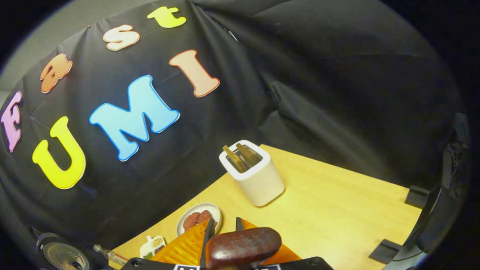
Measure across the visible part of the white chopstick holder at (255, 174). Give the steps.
Real size ≈ 12.3 cm
Edge pixels: (236, 182), (271, 156)
Size in pixels = √((271 − 236)² + (182 − 156)²) = 44 px
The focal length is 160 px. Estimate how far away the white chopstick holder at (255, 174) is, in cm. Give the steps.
Distance from the camera = focal length × real size ÷ size in pixels = 160 × 12.3 ÷ 44 = 44.7 cm
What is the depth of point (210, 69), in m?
0.801
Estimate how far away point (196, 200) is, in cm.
71.9
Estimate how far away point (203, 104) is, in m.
0.805
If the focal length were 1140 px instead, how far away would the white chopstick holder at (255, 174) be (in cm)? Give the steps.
Distance from the camera = focal length × real size ÷ size in pixels = 1140 × 12.3 ÷ 44 = 318.7 cm
